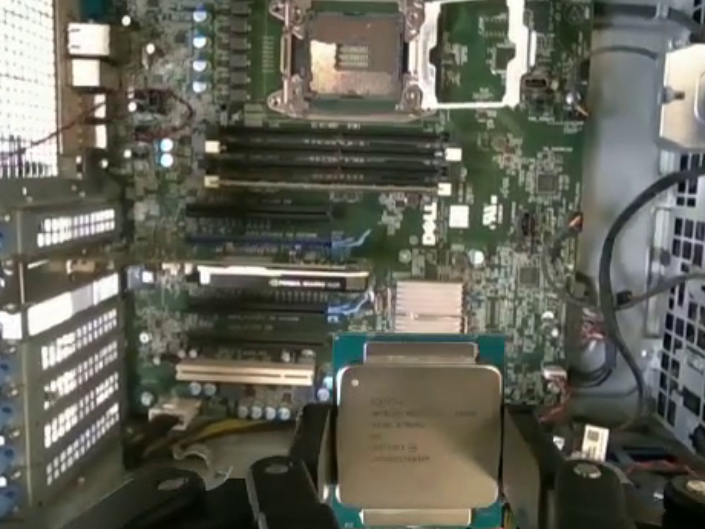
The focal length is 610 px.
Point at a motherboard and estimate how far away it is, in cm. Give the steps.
Position in the image: (347, 106)
Endpoints: (113, 151), (579, 168)
Apparent size = sqrt((579 - 113)^2 + (168 - 151)^2) = 466 px
Actual size: about 28.7 cm
Depth = focal length * actual size / apparent size = 610 * 28.7 / 466 = 37.6 cm
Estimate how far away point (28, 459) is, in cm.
28.5
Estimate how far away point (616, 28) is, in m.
0.38
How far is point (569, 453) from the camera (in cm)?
34.3
